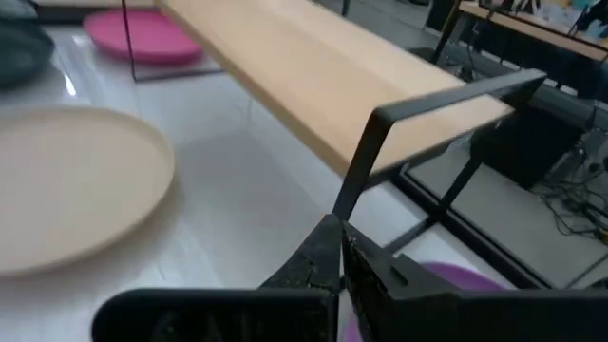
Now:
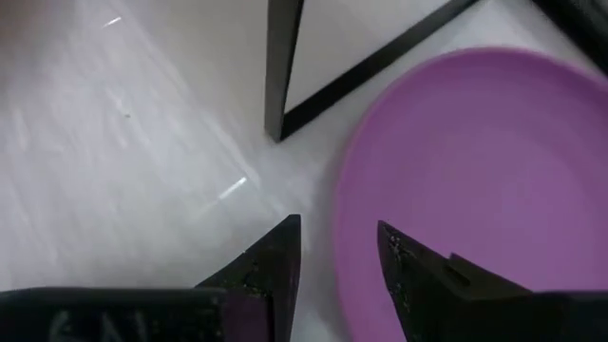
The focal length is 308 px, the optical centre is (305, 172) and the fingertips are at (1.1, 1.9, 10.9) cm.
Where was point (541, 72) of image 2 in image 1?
[473, 281]
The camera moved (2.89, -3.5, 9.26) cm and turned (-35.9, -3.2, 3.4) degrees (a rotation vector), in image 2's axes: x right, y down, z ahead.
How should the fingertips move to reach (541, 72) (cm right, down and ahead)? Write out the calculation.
Match in image 1: (473, 281)
Lens distortion: small
With the camera's turn undone = (473, 281) rotated by (35.9, 3.2, -3.4) degrees = (495, 70)
Disparity in x = 495 - 541 = -46 px
Pixels from centre = 495 - 305 = 190 px
Depth = (focal length · move right - pixels from centre · move ahead) / disparity = (308 · 2.89 - 190 · 9.26) / (-46) = (890.12 - 1759.4) / (-46) = -869.28 / (-46) = 18.9 cm
Right of the camera ≈ 14.7 cm
Down from the camera ≈ -6.2 cm
Offset = (right, down, depth) - fingertips = (14.7, -6.2, 18.9) - (1.1, 1.9, 10.9) = (13.6, -8.1, 8.0) cm
Is that point where the fingertips would close? no
